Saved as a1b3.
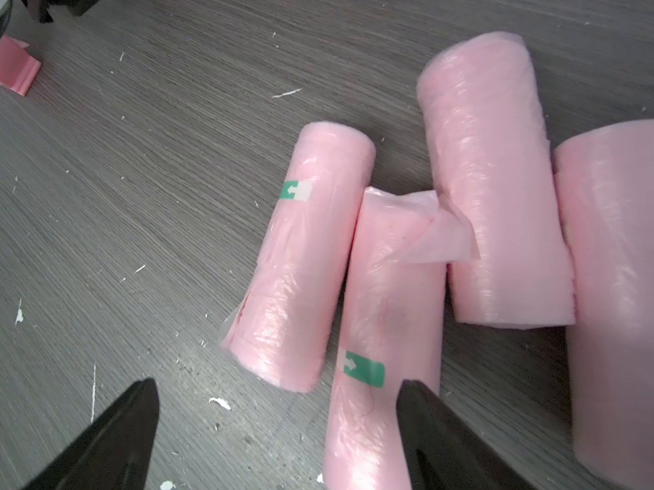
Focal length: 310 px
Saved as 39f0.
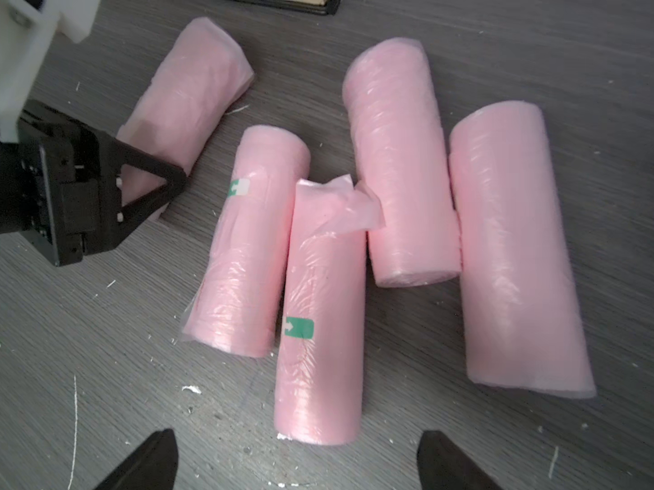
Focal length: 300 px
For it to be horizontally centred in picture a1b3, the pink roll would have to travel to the left.
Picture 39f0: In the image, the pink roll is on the right.
